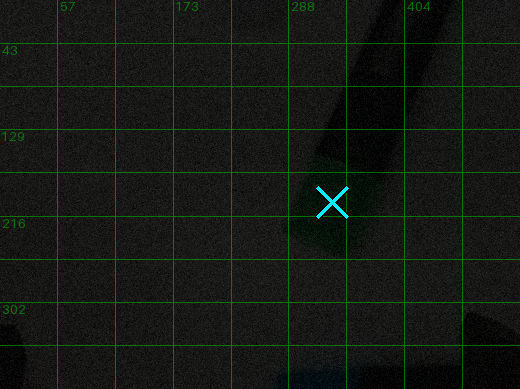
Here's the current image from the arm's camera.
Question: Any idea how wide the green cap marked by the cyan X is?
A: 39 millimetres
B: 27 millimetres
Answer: B

